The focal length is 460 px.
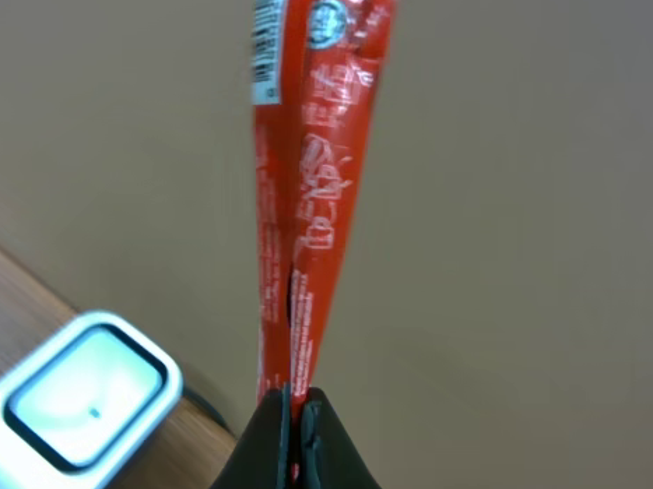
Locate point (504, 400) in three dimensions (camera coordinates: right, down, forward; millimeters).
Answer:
(110, 97, 290)

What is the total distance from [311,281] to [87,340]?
27.5 cm

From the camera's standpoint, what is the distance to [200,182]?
312mm

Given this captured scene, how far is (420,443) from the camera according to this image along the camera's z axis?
0.326 metres

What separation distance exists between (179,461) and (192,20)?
1.049 feet

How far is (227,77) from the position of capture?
0.277m

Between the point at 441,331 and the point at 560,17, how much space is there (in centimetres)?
17.9

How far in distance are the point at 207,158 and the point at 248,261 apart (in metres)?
0.077

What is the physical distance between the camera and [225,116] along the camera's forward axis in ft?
0.941

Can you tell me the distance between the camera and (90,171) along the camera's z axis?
1.137 feet

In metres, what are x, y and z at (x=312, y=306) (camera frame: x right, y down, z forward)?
(-0.003, 0.011, 0.082)

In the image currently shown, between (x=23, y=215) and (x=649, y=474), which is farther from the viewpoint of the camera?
(x=23, y=215)

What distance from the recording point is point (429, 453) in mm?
326

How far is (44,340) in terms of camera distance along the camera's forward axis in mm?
367

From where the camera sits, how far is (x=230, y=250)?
0.325m

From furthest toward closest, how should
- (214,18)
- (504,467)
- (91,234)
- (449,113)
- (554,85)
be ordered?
(91,234) > (504,467) > (214,18) > (449,113) > (554,85)

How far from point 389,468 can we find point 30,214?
0.372 m

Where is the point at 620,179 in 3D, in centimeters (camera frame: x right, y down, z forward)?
(14.0, -3.1, 22.4)

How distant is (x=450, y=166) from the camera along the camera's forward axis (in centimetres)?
25.0

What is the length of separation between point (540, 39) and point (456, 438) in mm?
247

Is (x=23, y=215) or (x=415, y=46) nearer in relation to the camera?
(x=415, y=46)

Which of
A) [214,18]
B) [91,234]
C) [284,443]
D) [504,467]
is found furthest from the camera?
[91,234]

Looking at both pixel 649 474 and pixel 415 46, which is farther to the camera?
pixel 649 474
